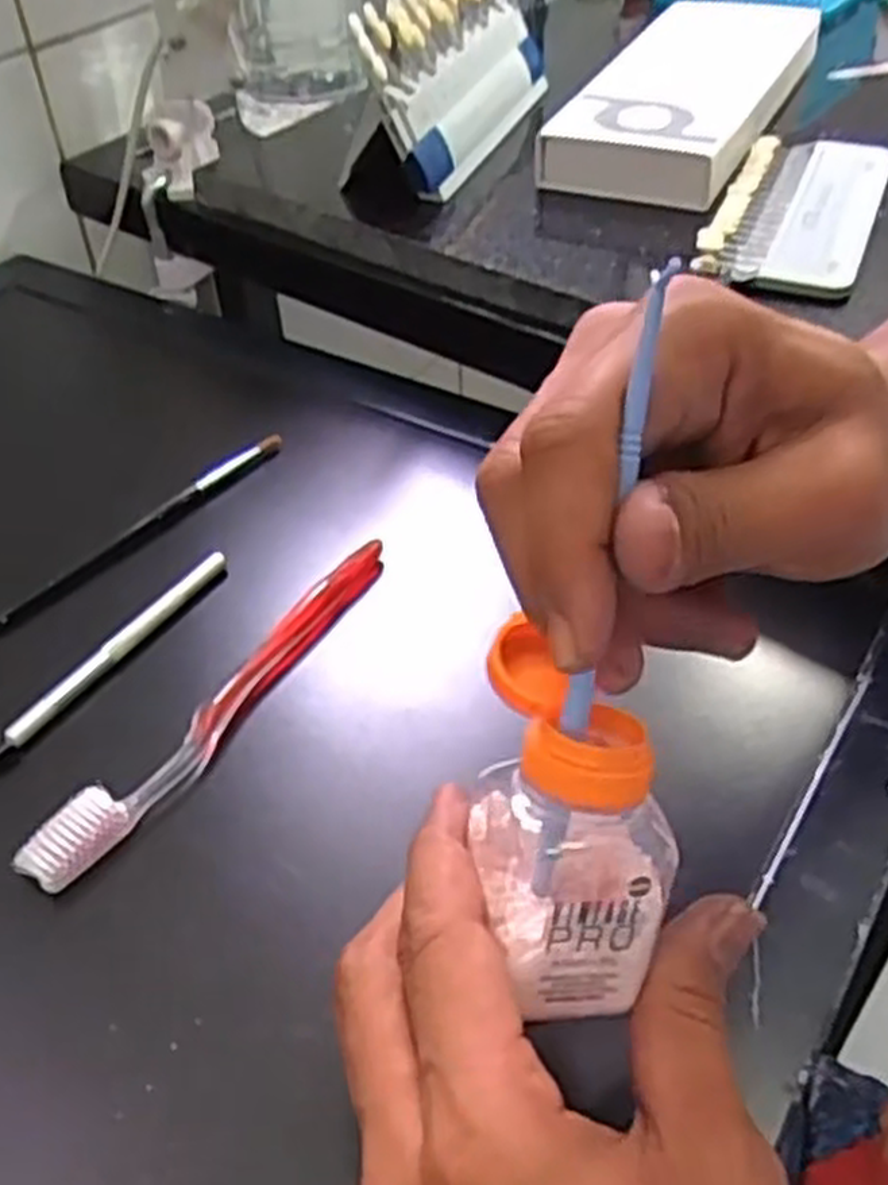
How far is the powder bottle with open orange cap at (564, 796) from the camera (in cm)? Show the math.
Edges: (517, 613), (617, 1015)
Real size parallel to the image plane ≈ 10.5 cm
Size in pixels = √((617 - 517)² + (1015 - 613)²) = 414 px
Focal length ≈ 1050 px
Distance = focal length × real size / size in pixels = 1050 × 10.5 / 414 = 26.6 cm
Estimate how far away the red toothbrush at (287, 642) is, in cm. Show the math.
Edges: (28, 880), (383, 568)
Real size parallel to the image plane ≈ 17.7 cm
Size in pixels = √((383 - 28)² + (880 - 568)²) = 473 px
Distance = focal length × real size / size in pixels = 1050 × 17.7 / 473 = 39.3 cm
